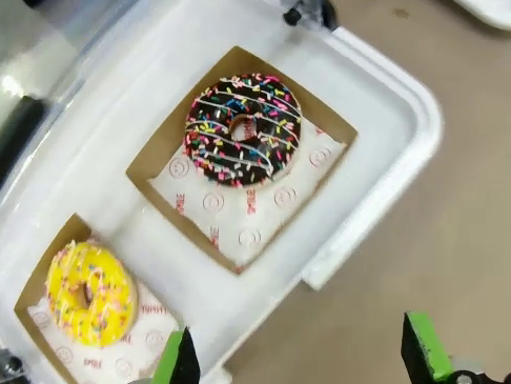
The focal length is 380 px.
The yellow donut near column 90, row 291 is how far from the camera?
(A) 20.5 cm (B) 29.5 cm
B

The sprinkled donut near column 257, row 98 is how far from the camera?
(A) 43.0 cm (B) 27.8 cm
B

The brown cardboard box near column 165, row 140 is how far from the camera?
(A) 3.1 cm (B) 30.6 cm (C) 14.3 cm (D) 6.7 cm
B

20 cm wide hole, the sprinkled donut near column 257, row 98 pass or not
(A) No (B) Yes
B

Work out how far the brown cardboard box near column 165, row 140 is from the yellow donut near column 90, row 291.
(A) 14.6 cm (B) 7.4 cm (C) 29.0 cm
A

